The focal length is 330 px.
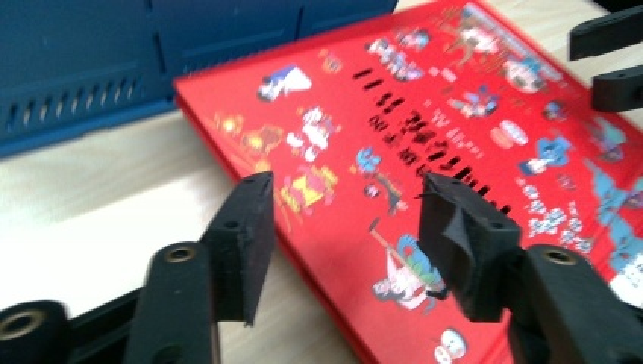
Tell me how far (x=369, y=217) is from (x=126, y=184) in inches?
4.63

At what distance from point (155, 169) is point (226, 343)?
9.2cm

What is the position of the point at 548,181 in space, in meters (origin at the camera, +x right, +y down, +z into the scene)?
(0.121, 0.000, 0.173)

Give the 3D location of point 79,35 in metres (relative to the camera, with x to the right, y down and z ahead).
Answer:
(-0.099, -0.060, 0.134)

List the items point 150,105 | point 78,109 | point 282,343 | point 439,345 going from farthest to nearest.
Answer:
point 150,105 > point 78,109 > point 282,343 > point 439,345

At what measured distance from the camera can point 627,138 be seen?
210 mm

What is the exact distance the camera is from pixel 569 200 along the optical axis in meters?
0.17

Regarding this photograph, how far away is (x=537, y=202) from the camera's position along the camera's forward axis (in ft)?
0.54

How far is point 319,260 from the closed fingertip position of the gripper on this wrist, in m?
0.02

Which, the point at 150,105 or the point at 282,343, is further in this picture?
the point at 150,105

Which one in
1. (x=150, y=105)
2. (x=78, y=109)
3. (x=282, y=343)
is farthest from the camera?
(x=150, y=105)

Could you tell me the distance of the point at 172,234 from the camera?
0.15 m

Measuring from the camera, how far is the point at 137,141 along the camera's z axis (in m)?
0.17

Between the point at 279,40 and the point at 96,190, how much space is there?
5.07 inches

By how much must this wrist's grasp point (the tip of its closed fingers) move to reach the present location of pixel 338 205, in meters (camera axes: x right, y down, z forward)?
(-0.002, 0.002, 0.022)

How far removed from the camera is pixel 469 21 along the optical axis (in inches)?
9.35

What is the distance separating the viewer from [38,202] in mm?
147

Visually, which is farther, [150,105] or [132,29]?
[150,105]

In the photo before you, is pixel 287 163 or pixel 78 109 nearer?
pixel 287 163

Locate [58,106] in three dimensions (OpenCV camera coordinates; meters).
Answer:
(-0.123, -0.035, 0.154)

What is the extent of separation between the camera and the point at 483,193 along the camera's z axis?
163 mm

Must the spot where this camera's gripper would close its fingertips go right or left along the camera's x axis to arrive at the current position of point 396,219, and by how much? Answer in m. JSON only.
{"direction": "right", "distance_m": 0.022}

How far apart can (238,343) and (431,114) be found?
146 mm

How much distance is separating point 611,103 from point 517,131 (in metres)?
0.06

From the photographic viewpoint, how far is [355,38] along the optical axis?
0.20 m

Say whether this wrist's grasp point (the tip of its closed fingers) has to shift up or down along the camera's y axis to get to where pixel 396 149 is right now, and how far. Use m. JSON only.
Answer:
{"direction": "up", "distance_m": 0.023}

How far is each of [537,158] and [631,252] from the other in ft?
0.23
